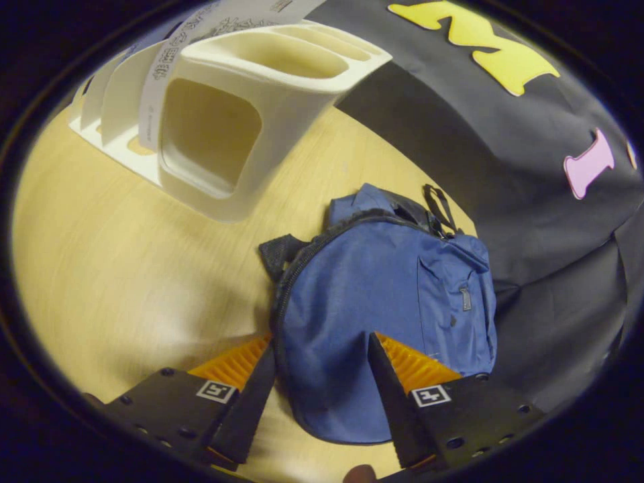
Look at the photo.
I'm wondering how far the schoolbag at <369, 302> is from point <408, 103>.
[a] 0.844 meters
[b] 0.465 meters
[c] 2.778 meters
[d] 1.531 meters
b
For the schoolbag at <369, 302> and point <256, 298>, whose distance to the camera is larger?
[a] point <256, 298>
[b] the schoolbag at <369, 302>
b
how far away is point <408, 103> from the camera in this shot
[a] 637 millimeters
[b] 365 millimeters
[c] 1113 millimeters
b
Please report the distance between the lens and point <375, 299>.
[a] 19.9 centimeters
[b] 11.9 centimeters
a
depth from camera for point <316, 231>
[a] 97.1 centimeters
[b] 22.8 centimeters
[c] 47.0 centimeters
b
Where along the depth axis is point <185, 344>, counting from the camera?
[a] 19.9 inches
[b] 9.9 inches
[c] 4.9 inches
c
